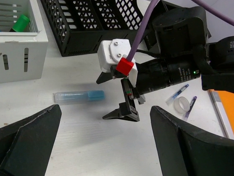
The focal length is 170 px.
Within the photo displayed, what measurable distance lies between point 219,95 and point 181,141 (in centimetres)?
66.3

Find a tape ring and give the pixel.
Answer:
[183,103]

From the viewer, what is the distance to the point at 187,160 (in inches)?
3.04

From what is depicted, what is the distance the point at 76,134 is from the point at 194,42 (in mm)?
276

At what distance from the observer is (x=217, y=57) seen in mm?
252

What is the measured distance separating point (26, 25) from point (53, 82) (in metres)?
0.128

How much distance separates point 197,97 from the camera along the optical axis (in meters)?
0.598

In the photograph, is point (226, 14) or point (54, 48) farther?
point (226, 14)

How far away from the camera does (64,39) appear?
0.371 metres

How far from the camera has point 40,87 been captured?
352 mm

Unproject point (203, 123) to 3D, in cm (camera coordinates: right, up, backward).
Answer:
(28.7, -11.8, -55.1)

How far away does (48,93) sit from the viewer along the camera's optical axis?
35.5 cm

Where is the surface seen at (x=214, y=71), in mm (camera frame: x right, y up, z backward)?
(140, 24, -242)

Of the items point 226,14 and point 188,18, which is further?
point 226,14

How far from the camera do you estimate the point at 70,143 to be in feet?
1.087

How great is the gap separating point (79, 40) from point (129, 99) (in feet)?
0.653

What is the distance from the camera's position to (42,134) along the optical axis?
11.2cm

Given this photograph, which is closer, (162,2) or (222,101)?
(162,2)
